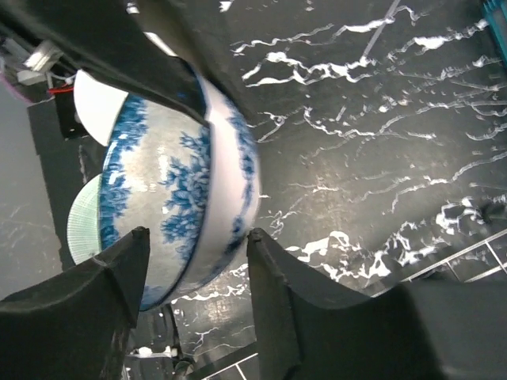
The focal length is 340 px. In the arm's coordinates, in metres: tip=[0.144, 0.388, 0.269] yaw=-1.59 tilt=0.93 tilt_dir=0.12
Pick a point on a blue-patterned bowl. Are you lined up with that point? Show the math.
Blue-patterned bowl: pixel (180, 184)
Where the gripper would land if lowered straight down: (245, 217)
Error right in the image ≈ -0.023 m
Error up in the image ≈ 0.026 m
Image right, in the arm's axes = (cos(yaw), sin(yaw)) = (cos(-1.59), sin(-1.59)) = (-0.019, -1.000)
Image up, in the arm's axes = (-sin(yaw), cos(yaw)) = (1.000, -0.019)
Move = error right · image right + error up · image up = -0.023 · (-0.019, -1.000) + 0.026 · (1.000, -0.019) = (0.026, 0.023) m
Target = tip + move = (0.144, 0.388) + (0.026, 0.023) = (0.170, 0.411) m
Distance to move = √(0.026² + 0.023²) = 0.035 m
Lined up (within 0.02 m)? 0.035 ≥ 0.02, so no
